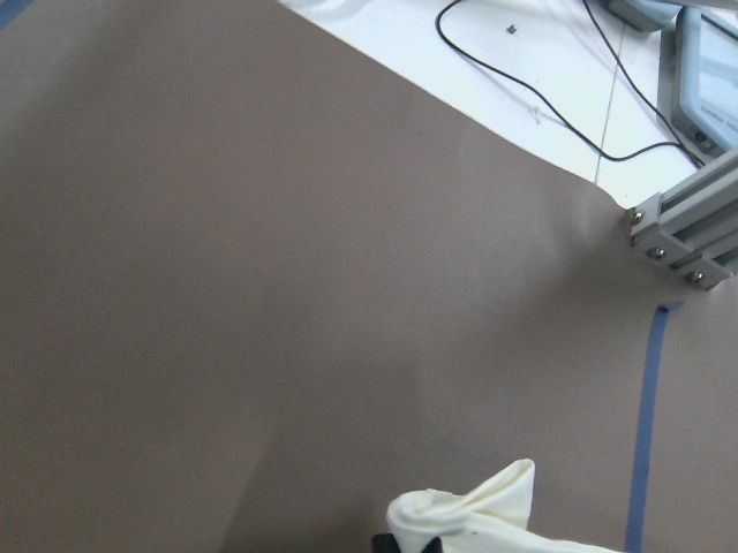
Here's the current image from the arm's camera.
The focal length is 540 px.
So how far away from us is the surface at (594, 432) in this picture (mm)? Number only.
303
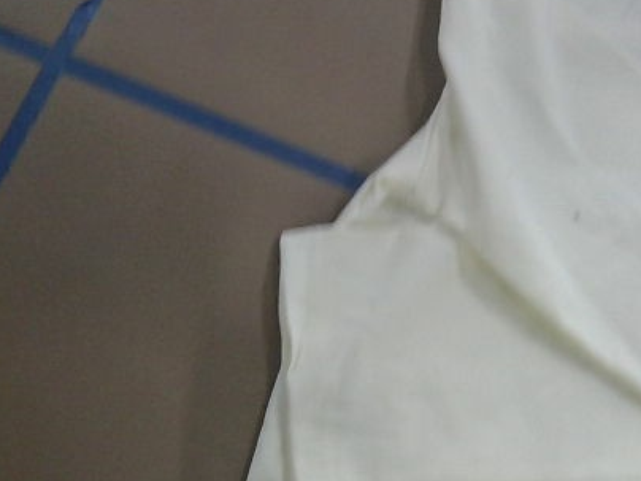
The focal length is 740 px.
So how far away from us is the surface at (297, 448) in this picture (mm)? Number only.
314
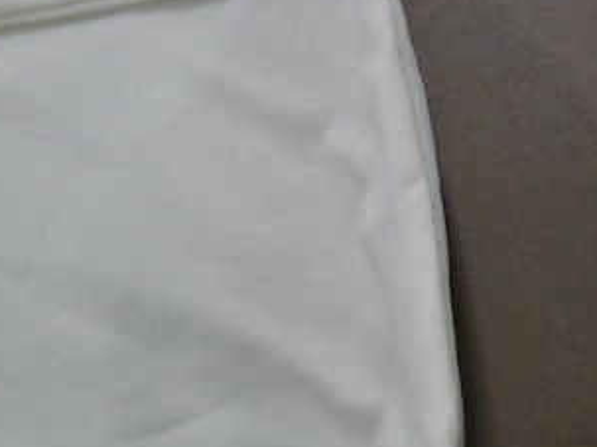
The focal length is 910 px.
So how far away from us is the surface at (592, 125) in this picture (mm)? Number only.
238
